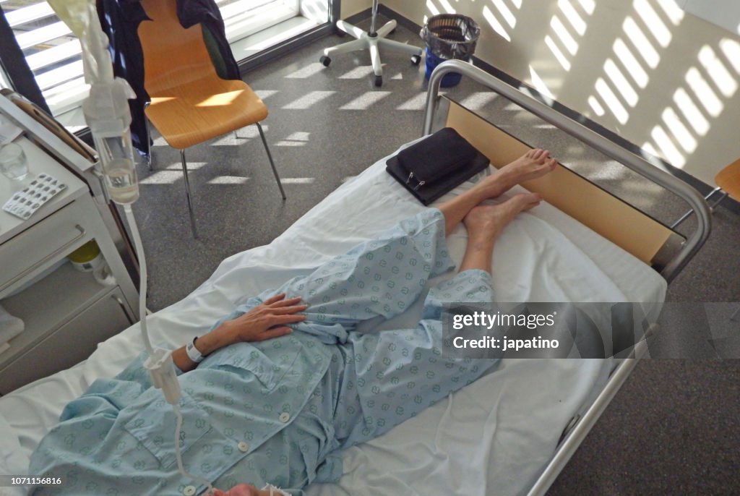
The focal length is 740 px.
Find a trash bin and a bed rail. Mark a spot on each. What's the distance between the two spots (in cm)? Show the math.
Trash bin: at (449, 42), depth ≈ 303.1 cm
Bed rail: at (594, 144), depth ≈ 187.0 cm
Offset across the image ≈ 62.7 cm
Depth offset = 303.1 − 187.0 = 116.1 cm
Total distance = √(offset across the image² + depth offset²) = √(62.7² + 116.1²) = 131.9 cm
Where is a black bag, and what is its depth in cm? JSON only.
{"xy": [436, 164], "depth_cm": 212.1}
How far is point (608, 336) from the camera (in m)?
1.833
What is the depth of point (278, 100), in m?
3.097
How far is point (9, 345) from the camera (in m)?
1.846
